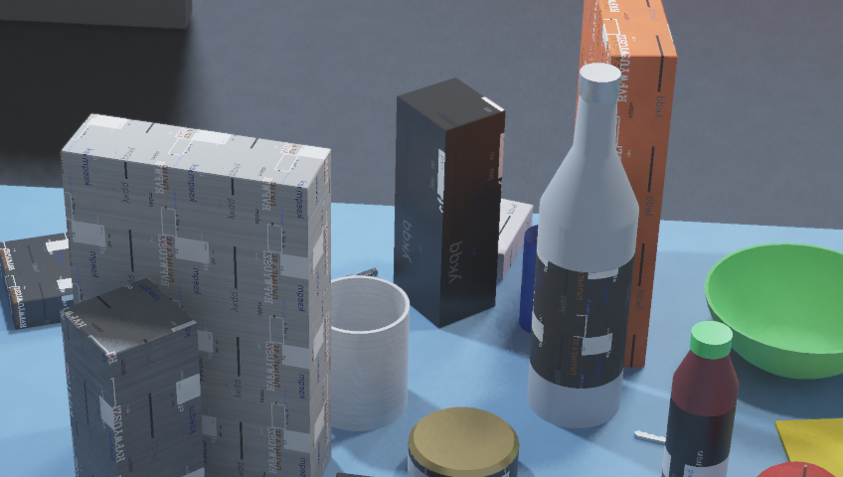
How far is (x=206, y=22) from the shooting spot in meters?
4.107

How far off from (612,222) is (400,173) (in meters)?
0.248

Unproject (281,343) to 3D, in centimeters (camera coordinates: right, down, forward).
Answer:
(-10.0, 7.5, 140.3)

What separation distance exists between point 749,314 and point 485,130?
29.0 centimetres

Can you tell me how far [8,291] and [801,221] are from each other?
2.107 metres

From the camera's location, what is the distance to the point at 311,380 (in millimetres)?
1421

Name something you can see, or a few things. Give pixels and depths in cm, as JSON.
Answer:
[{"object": "box", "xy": [37, 278], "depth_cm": 167.1}, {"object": "mug", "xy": [368, 355], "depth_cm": 151.1}]

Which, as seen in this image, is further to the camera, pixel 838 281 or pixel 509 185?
pixel 509 185

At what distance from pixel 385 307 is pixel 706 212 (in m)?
2.021

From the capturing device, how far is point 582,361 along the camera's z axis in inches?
60.00

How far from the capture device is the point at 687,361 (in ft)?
4.710

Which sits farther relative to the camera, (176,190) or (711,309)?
(711,309)

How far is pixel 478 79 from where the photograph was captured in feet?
12.858

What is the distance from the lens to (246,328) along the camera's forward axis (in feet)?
4.607

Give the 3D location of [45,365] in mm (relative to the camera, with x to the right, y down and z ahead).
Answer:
(-311, 105, 1615)

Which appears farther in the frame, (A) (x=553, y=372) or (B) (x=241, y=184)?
(A) (x=553, y=372)

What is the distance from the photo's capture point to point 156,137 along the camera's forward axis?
1380mm

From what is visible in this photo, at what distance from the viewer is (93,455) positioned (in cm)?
140.0
